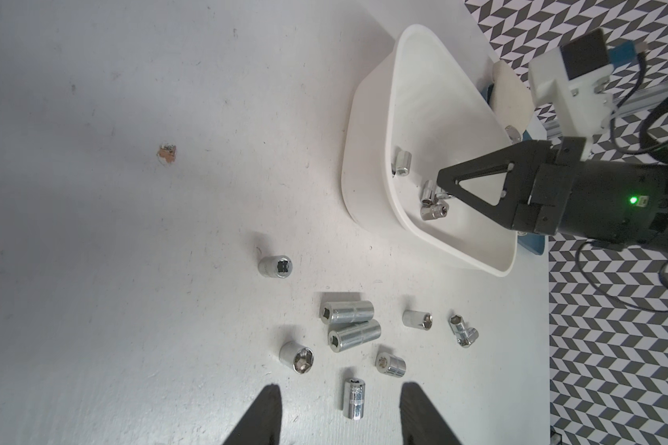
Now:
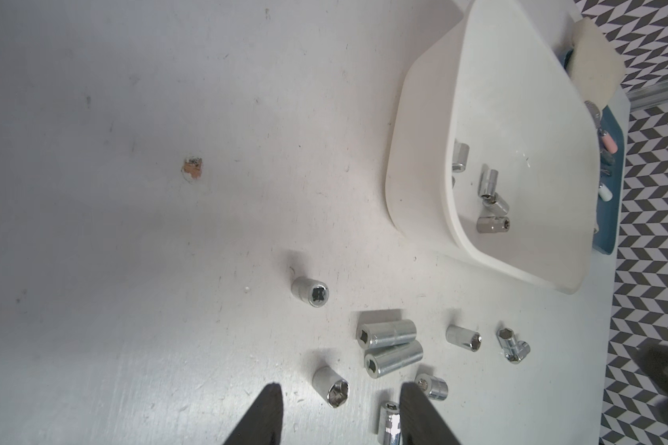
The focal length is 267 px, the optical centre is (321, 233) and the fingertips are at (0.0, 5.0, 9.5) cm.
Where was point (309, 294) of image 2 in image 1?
[275, 267]
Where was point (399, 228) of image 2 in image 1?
[355, 219]
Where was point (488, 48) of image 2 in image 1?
[419, 73]
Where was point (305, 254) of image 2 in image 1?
[270, 237]
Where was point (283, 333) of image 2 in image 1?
[251, 307]
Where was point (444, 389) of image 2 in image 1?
[402, 366]
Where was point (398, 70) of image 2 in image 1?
[349, 87]
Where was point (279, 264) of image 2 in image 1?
[246, 243]
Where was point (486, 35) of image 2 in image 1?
[414, 62]
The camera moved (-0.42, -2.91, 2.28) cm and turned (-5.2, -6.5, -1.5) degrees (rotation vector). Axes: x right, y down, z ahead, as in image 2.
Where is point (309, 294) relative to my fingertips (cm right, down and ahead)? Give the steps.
Match in image 1: (275, 267)
Lens distortion: small
Corrected for the turn = (275, 267) rotated by (5.2, 6.5, 1.5) degrees = (305, 241)
Shift in y = 241 - 294 = -53 px
Pixels from centre = 241 - 233 = 8 px
Depth = (focal length * move down - pixels from centre * move ahead) / shift = (267 * (-2.91) - 8 * 2.28) / (-53) = (-776.97 - 18.24) / (-53) = -795.21 / (-53) = 15.0 cm
Right of the camera: about -0.6 cm
Down from the camera: about 3.2 cm
Offset = (right, down, depth) - fingertips = (-0.6, 3.2, 15.0) - (0.0, 5.0, 9.5) = (-0.6, -1.8, 5.5) cm
Between the fingers? no
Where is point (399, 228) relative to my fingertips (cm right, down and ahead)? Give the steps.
Match in image 1: (355, 219)
Lens distortion: small
Corrected for the turn = (355, 219) rotated by (5.2, 6.5, 1.5) degrees = (388, 195)
Shift in y = 195 - 228 = -33 px
Pixels from centre = 195 - 233 = -38 px
Depth = (focal length * move down - pixels from centre * move ahead) / shift = (267 * (-2.91) - (-38) * 2.28) / (-33) = (-776.97 - (-86.64)) / (-33) = -690.33 / (-33) = 20.9 cm
Right of the camera = (x - centre x) * depth / focal length = (399 - 321) * 20.9 / 267 = 6.1 cm
Down from the camera = (y - centre y) * depth / focal length = (228 - 233) * 20.9 / 267 = -0.4 cm
Offset = (right, down, depth) - fingertips = (6.1, -0.4, 20.9) - (0.0, 5.0, 9.5) = (6.1, -5.4, 11.4) cm
Between the fingers? no
